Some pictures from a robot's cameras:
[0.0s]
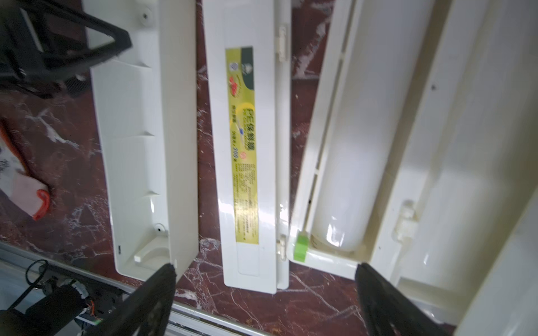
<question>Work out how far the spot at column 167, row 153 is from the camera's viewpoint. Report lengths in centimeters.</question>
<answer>~20.4 cm</answer>
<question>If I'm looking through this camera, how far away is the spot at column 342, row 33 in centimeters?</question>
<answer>~13.3 cm</answer>
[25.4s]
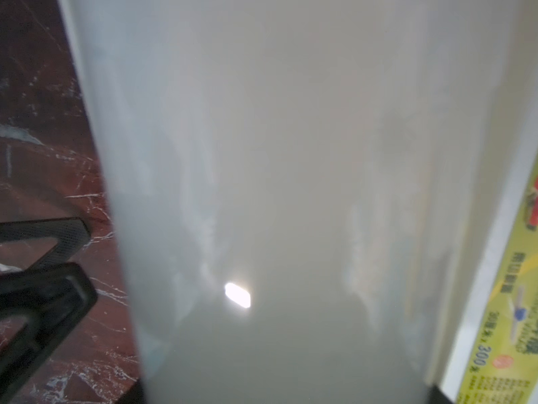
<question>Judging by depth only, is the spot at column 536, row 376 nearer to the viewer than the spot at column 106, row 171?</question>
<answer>yep</answer>
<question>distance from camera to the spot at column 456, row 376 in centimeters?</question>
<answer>~10.2 cm</answer>
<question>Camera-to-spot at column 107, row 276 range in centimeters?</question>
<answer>~16.7 cm</answer>
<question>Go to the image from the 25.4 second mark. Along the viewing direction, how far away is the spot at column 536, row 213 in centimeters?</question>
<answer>~7.2 cm</answer>
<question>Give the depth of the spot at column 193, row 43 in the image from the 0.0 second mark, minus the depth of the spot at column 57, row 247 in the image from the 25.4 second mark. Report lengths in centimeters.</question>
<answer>9.0 cm</answer>
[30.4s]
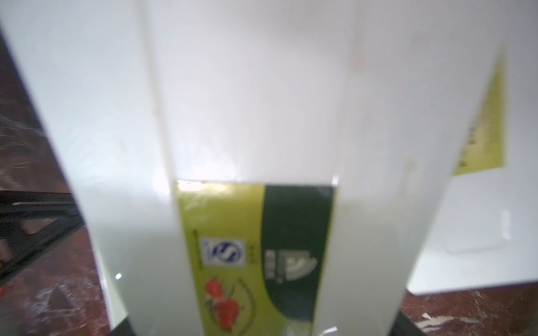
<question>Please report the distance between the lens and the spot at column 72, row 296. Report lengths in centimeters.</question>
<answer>~26.8 cm</answer>
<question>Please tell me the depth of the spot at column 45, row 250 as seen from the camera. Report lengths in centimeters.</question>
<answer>~14.2 cm</answer>
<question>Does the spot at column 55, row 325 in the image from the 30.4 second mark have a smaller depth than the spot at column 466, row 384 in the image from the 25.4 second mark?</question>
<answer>nope</answer>
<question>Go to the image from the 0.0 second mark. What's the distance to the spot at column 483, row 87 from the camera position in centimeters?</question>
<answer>~12.1 cm</answer>
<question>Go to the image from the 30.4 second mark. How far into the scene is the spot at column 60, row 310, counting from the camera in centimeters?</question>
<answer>~27.6 cm</answer>
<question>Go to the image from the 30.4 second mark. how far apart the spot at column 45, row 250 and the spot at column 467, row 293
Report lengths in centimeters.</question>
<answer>~39.8 cm</answer>
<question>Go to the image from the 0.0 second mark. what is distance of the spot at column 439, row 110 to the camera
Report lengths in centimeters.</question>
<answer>~13.0 cm</answer>
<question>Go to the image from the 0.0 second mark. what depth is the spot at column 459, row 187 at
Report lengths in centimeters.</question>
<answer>~13.7 cm</answer>
